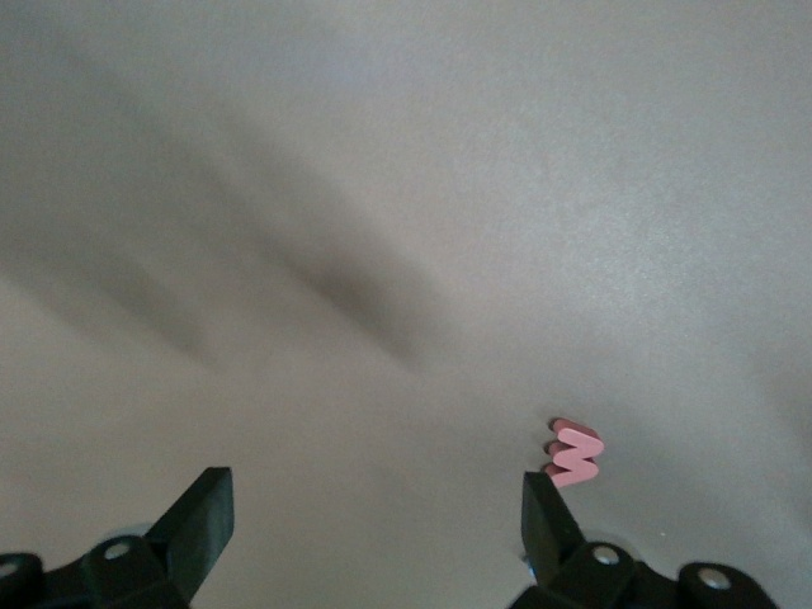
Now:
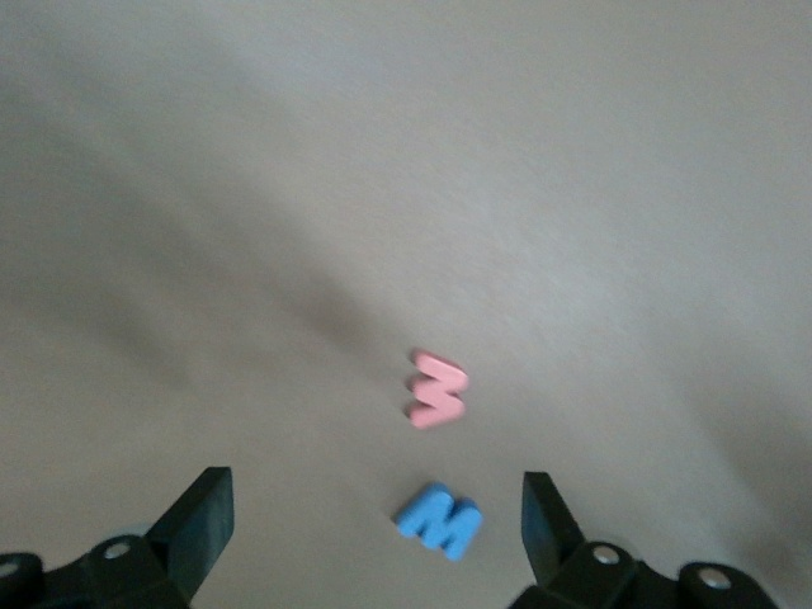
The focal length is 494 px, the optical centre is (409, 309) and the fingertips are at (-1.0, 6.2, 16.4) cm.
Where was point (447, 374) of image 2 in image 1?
[585, 443]
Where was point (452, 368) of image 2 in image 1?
[590, 438]
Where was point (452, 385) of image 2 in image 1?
[590, 452]
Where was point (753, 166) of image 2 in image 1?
out of view
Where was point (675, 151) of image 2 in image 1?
out of view
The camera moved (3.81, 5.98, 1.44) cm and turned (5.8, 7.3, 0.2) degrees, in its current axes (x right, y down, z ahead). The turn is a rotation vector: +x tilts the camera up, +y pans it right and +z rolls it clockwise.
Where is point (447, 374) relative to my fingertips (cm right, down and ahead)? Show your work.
Same point in image 1: (585, 443)
Lens distortion: small
With the camera's turn undone = (585, 443) rotated by (-5.8, -7.3, -0.2) degrees = (522, 492)
Shift in y = 492 - 374 = 118 px
Pixels from centre = 492 - 309 = 183 px
Depth = (focal length * move down - pixels from centre * move ahead) / shift = (494 * 5.98 - 183 * 1.44) / 118 = (2954.12 - 263.52) / 118 = 2690.6 / 118 = 22.8 cm
Right of the camera = (x - centre x) * depth / focal length = (447 - 409) * 22.8 / 494 = 1.8 cm
Down from the camera = (y - centre y) * depth / focal length = (374 - 309) * 22.8 / 494 = 3.0 cm
Offset = (right, down, depth) - fingertips = (1.8, 3.0, 22.8) - (-1.0, 6.2, 16.4) = (2.8, -3.2, 6.4) cm
Would the fingertips close on that exact spot? no
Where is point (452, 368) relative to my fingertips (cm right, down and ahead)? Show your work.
Same point in image 1: (590, 438)
Lens distortion: small
With the camera's turn undone = (590, 438) rotated by (-5.8, -7.3, -0.2) degrees = (526, 487)
Shift in y = 487 - 368 = 119 px
Pixels from centre = 487 - 309 = 178 px
Depth = (focal length * move down - pixels from centre * move ahead) / shift = (494 * 5.98 - 178 * 1.44) / 119 = (2954.12 - 256.32) / 119 = 2697.8 / 119 = 22.7 cm
Right of the camera = (x - centre x) * depth / focal length = (452 - 409) * 22.7 / 494 = 2.0 cm
Down from the camera = (y - centre y) * depth / focal length = (368 - 309) * 22.7 / 494 = 2.7 cm
Offset = (right, down, depth) - fingertips = (2.0, 2.7, 22.7) - (-1.0, 6.2, 16.4) = (3.0, -3.5, 6.3) cm
Would the fingertips close on that exact spot? no
